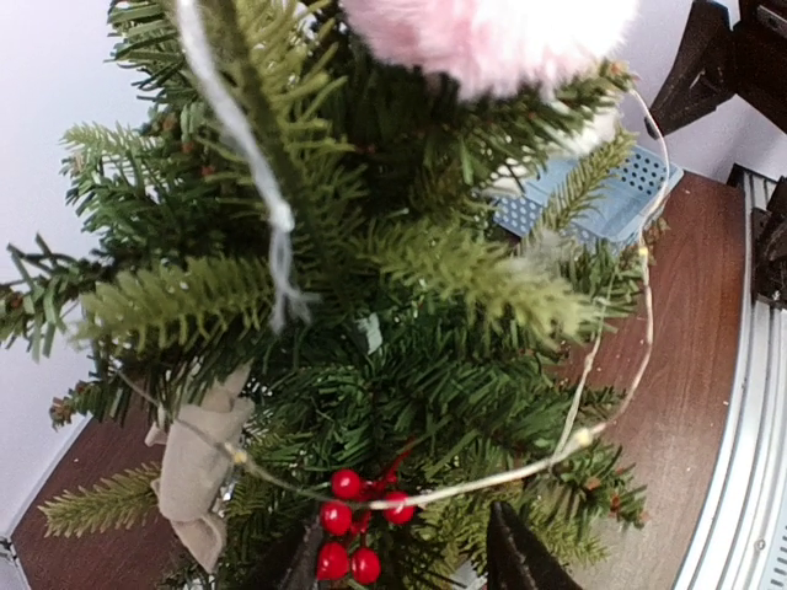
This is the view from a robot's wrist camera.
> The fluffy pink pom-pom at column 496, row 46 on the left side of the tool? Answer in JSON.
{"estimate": false}
